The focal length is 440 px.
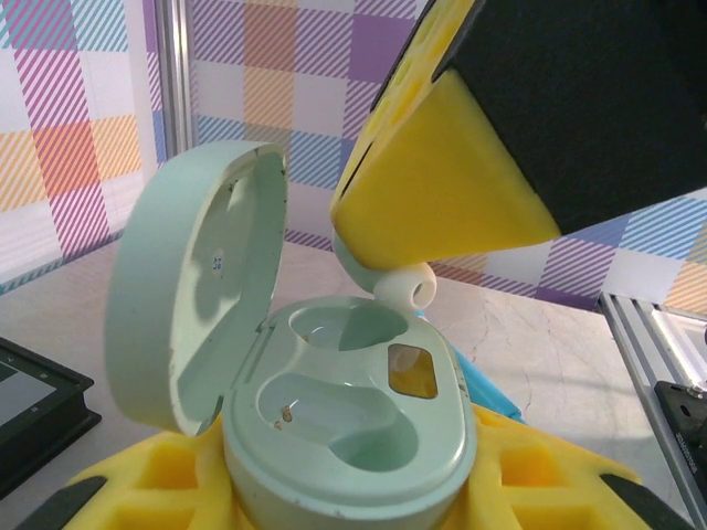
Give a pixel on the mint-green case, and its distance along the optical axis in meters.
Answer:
(354,443), 0.076 meters

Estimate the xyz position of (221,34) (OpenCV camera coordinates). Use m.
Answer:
(-0.200, -0.368, 0.684)

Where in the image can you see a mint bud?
[405,289]

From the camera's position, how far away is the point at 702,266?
60.7cm

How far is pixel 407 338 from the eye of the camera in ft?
0.31

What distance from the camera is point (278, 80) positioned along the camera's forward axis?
687 millimetres

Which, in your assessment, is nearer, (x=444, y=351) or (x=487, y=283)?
(x=444, y=351)

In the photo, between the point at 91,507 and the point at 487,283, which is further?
the point at 487,283

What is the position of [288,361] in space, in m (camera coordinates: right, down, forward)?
(-0.012, 0.019, 0.086)

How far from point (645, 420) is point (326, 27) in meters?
0.64

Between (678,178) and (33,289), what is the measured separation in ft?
2.03

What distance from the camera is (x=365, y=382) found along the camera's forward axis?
0.269ft

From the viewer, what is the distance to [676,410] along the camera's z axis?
0.42 metres

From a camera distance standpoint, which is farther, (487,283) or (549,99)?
(487,283)

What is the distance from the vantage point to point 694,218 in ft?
1.92

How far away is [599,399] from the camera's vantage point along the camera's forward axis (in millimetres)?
443

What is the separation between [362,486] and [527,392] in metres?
0.43

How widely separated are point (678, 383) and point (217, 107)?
0.76 metres

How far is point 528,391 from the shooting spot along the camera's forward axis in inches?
17.47
